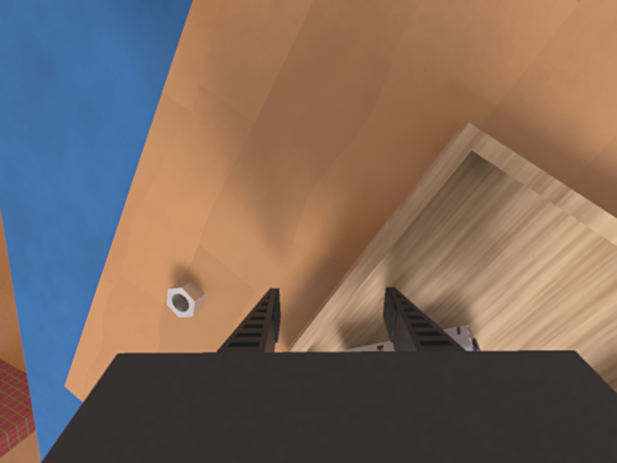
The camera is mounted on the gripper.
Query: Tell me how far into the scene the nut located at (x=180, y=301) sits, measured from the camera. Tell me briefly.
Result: 21.1 centimetres from the camera.
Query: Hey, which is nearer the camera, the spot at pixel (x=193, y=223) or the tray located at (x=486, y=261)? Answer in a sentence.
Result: It's the tray located at (x=486, y=261).
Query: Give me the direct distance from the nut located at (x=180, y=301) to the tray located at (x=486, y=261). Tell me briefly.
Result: approx 17.2 centimetres
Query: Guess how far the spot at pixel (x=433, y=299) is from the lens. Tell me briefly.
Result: 15.7 centimetres.
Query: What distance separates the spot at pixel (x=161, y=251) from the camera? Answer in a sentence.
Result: I'd estimate 20.9 centimetres.
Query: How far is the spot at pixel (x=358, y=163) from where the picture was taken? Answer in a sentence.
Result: Its depth is about 15.2 centimetres.
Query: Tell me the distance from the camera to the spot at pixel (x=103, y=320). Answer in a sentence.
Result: It's 25.0 centimetres away.
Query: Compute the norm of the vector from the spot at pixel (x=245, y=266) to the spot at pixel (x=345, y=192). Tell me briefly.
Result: approx 7.3 centimetres
